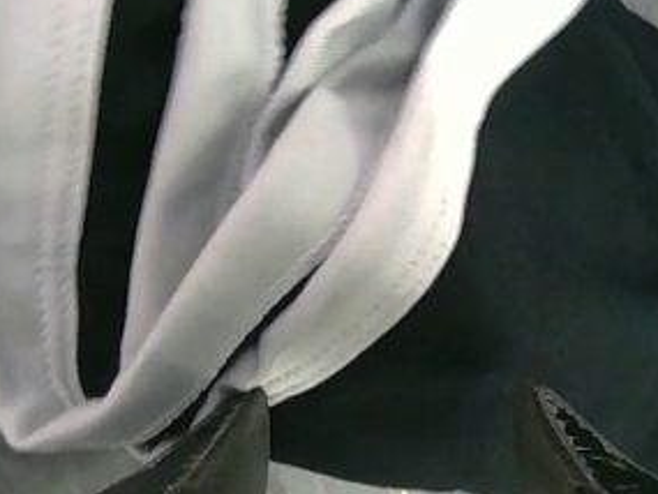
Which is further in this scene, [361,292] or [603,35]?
[603,35]

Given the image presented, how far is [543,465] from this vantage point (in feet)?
0.368

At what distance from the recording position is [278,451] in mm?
156

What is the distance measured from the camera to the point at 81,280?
0.126 meters

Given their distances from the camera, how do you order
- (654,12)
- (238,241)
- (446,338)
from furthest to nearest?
1. (654,12)
2. (446,338)
3. (238,241)

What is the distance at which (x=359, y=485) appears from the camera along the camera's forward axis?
0.571ft

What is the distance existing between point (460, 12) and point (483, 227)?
0.145ft

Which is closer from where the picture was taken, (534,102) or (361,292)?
(361,292)

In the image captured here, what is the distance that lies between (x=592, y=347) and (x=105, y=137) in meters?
0.104

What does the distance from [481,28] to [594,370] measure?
8.0 centimetres

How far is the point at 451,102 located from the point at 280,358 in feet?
0.146

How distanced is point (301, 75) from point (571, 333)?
3.17 inches

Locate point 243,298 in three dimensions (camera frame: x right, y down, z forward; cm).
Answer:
(-1.1, 0.7, 12.4)

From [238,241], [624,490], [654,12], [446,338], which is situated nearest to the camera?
[624,490]

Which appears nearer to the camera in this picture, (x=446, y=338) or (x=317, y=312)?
(x=317, y=312)

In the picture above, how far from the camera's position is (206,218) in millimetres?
129

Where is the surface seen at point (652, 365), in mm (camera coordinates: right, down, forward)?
(70, 26, 190)

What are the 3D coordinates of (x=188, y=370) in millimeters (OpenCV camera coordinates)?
(-19, 17, 125)

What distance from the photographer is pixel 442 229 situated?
131mm

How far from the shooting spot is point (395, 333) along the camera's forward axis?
0.154 metres

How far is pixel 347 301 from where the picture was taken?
0.129m

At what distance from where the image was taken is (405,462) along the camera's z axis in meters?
0.166
